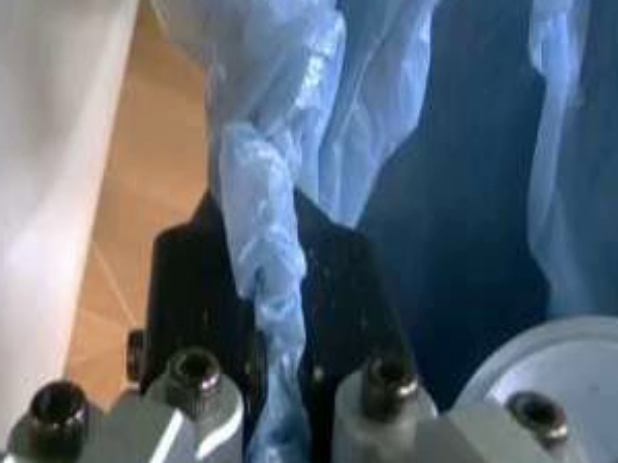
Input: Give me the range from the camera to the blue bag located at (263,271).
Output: around 10.9 centimetres
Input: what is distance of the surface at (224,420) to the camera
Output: around 9.3 centimetres
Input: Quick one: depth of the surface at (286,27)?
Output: around 11.5 centimetres
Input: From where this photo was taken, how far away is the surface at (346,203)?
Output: around 15.3 centimetres
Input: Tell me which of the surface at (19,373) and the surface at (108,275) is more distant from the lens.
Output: the surface at (108,275)
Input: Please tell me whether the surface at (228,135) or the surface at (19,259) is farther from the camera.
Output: the surface at (19,259)
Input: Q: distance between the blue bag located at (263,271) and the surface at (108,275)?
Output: around 53.5 centimetres
